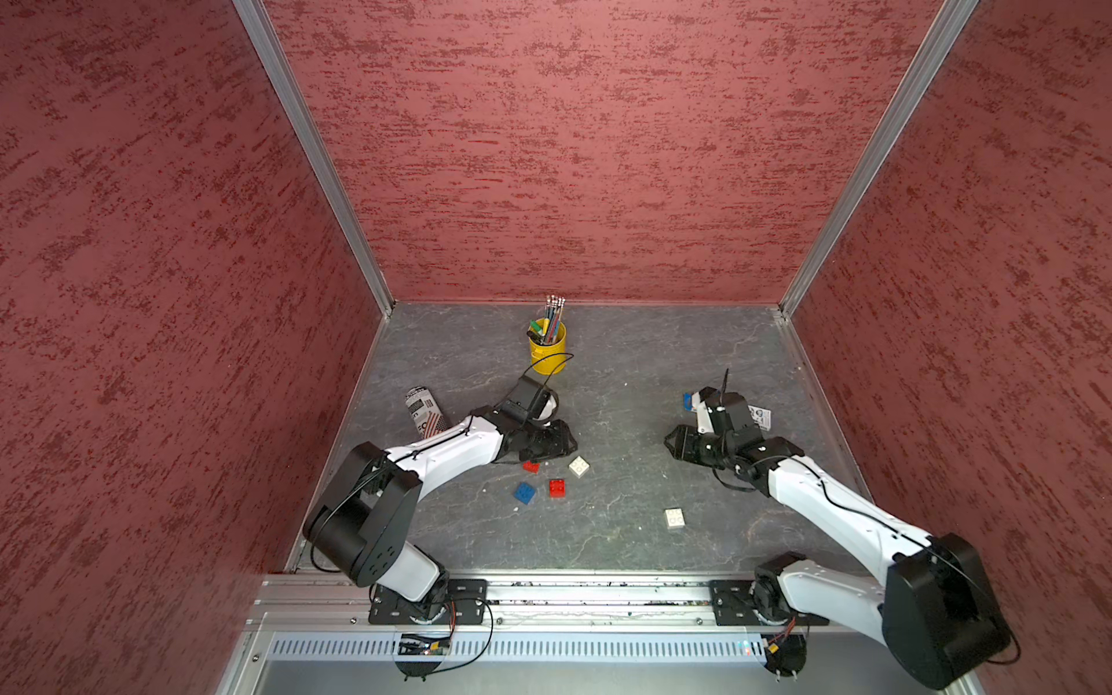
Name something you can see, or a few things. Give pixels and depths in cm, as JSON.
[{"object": "blue small lego brick", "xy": [524, 492], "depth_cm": 87.3}, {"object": "small striped can", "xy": [427, 414], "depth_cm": 96.2}, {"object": "yellow pen cup", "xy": [548, 360], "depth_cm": 102.1}, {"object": "pens bundle in cup", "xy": [544, 332], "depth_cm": 101.8}, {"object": "white slotted cable duct", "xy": [353, 648], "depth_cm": 71.6}]
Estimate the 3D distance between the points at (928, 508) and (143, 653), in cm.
126.3
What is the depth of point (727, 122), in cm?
86.5
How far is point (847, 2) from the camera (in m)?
0.716
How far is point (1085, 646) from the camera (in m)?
0.552
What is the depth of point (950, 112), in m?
0.746
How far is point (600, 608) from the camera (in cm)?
75.8
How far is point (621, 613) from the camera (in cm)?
74.9
